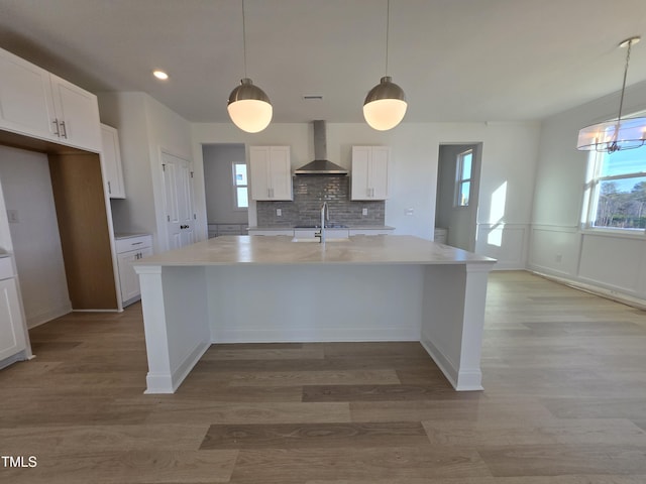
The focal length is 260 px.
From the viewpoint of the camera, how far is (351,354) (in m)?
2.07

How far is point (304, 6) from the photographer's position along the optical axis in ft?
6.14

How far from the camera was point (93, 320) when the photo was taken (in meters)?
2.78

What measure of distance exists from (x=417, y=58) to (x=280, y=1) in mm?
1450

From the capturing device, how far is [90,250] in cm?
290

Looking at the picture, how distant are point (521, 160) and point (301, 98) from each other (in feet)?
13.4

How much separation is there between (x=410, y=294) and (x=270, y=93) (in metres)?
2.98

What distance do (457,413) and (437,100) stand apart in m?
3.75

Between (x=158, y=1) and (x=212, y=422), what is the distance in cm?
281

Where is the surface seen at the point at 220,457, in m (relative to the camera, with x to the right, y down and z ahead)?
(-0.49, 1.03, 1.22)

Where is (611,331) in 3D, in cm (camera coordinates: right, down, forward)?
(278, 86, 246)

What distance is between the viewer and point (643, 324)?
2.61 m

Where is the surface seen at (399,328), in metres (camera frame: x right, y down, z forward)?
(0.68, 0.77, 2.28)

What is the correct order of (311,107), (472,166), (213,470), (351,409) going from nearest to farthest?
1. (213,470)
2. (351,409)
3. (311,107)
4. (472,166)

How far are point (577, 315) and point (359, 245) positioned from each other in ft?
8.97

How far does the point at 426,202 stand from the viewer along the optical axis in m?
4.79

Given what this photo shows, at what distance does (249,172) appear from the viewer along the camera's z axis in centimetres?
450

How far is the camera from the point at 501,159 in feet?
15.2

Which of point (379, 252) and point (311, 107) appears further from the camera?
point (311, 107)

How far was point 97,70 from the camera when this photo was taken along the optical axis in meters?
2.73

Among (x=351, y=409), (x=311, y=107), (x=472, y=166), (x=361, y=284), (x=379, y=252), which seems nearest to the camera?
(x=351, y=409)

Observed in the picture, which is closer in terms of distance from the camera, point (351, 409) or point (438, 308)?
point (351, 409)

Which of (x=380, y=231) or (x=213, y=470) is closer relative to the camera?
(x=213, y=470)
